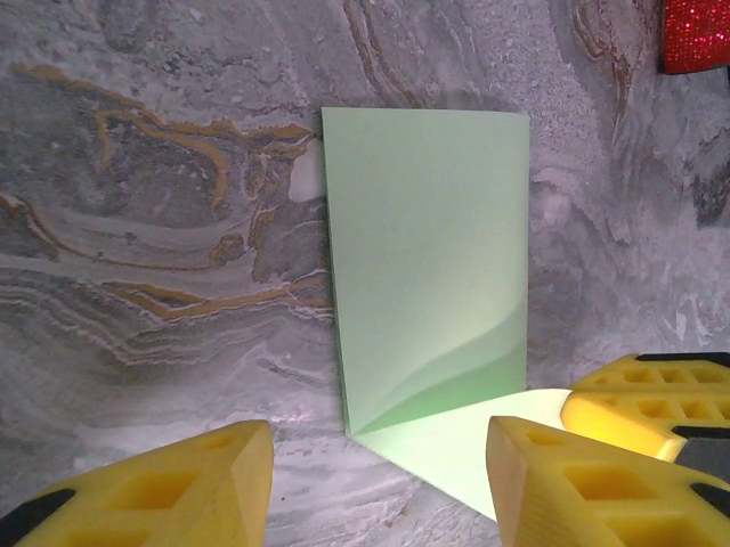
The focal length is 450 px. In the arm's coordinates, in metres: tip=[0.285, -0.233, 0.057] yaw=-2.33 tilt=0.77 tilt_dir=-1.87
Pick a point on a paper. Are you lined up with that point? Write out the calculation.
Paper: pixel (427, 185)
Spot straight below the gripper: (275, 383)
Gap right in the picture ~ 0.054 m
Gap up in the picture ~ 0.057 m
Picture right, in the arm's axes = (cos(yaw), sin(yaw)) = (cos(-2.33), sin(-2.33)) = (-0.688, -0.725)
Picture up, in the arm's axes = (-sin(yaw), cos(yaw)) = (0.725, -0.688)
Move = gap right * picture right + gap up * picture up = 0.054 * (-0.688, -0.725) + 0.057 * (0.725, -0.688) = (0.004, -0.078) m
Target = tip + move = (0.285, -0.233) + (0.004, -0.078) = (0.289, -0.311) m
Distance to move = sqrt(0.004**2 + (-0.078)**2) = 0.078 m
Lined up (within 0.02 m)? 0.078 >= 0.02, so no
